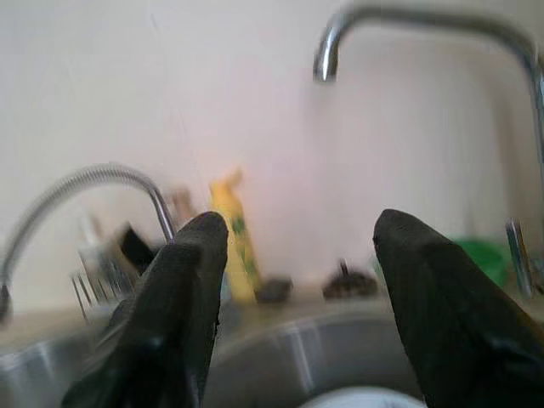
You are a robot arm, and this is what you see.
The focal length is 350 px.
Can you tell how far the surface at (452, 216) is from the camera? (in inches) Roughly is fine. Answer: Approx. 17 in
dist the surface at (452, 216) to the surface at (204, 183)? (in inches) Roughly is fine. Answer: Approx. 14 in
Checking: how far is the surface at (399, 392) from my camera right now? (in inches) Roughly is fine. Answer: Approx. 14 in
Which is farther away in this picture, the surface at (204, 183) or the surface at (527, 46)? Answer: The surface at (204, 183)
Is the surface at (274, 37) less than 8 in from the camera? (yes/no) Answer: No
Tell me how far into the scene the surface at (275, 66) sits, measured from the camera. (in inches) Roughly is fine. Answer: Approx. 19 in
